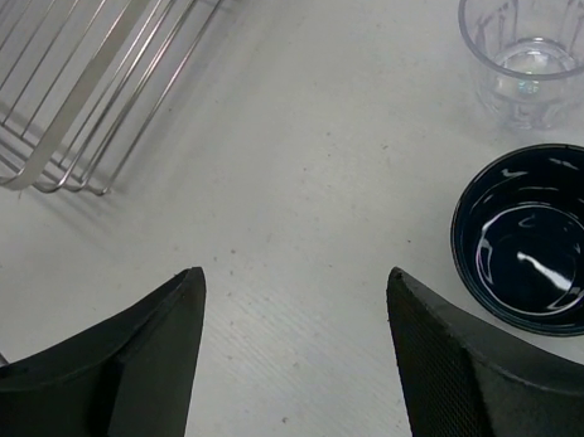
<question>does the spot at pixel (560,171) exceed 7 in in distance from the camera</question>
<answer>Yes</answer>
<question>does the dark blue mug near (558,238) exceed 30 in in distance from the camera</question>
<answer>No</answer>
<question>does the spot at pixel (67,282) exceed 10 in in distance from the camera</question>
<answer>Yes</answer>
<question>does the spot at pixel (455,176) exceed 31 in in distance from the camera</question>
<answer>No</answer>
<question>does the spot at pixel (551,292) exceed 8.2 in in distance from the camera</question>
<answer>Yes</answer>
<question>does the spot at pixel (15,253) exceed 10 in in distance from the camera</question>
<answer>Yes</answer>
